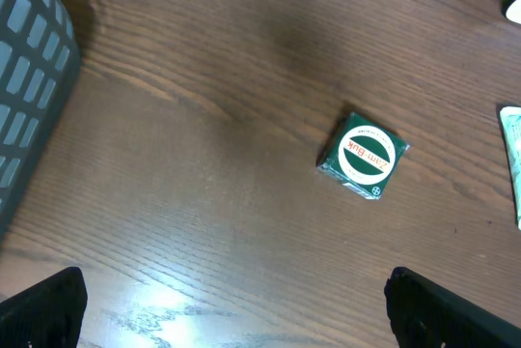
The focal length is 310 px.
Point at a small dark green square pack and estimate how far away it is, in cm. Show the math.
Location: (360, 159)
Edge pixels: (346, 185), (381, 127)
Size in the image = √((381 - 346)² + (185 - 127)²) = 68 px
Real size ≈ 6.5 cm
Depth = focal length × real size / size in the image = 310 × 6.5 / 68 = 29.6 cm
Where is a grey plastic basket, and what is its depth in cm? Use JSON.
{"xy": [2, 61], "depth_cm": 19.9}
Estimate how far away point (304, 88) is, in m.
0.33
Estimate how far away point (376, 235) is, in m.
0.32
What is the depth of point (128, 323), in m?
0.30
